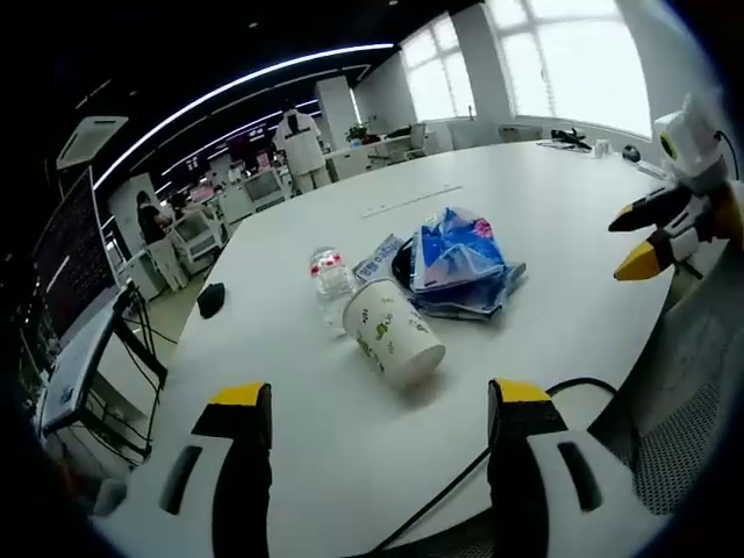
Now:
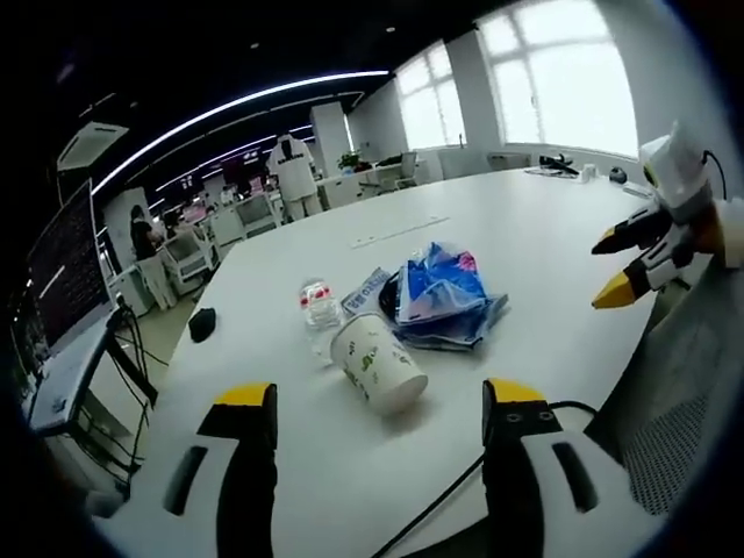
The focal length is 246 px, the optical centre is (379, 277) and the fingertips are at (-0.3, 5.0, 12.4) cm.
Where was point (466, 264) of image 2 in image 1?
[482, 231]
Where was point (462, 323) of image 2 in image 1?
[479, 291]
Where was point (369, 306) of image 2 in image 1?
[382, 272]
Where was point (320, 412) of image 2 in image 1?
[333, 383]
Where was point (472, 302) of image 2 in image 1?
[490, 268]
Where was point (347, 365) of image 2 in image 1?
[360, 334]
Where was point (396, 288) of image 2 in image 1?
[411, 255]
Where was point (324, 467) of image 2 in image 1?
[337, 443]
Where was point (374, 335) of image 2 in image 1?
[389, 301]
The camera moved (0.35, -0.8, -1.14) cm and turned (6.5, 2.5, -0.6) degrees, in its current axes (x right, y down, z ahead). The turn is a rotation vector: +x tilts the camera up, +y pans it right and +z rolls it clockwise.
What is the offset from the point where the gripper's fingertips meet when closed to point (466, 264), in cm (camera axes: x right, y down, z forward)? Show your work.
Match in image 1: (482, 231)
Lens distortion: small
Corrected for the turn = (482, 231) rotated by (-6.5, -2.5, 0.6) degrees = (469, 261)
Shift in x = 469 − 466 = 3 px, too small to triangulate
Estimated depth ≈ 33.7 cm
Right of the camera ≈ 12.4 cm
Down from the camera ≈ -1.8 cm
From the fingertips = (right, down, depth) − fingertips = (12.4, -1.8, 33.7) − (-0.3, 5.0, 12.4) = (12.7, -6.8, 21.3) cm
Would closing now pinch that exact spot? no
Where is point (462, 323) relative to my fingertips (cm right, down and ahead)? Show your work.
Match in image 1: (479, 291)
Lens distortion: small
Corrected for the turn = (479, 291) rotated by (-6.5, -2.5, 0.6) degrees = (468, 320)
Shift in x = 468 − 462 = 6 px, too small to triangulate
Estimated depth ≈ 26.6 cm
Right of the camera ≈ 9.4 cm
Down from the camera ≈ 5.3 cm
From the fingertips = (right, down, depth) − fingertips = (9.4, 5.3, 26.6) − (-0.3, 5.0, 12.4) = (9.7, 0.3, 14.2) cm
Would closing now pinch that exact spot? no
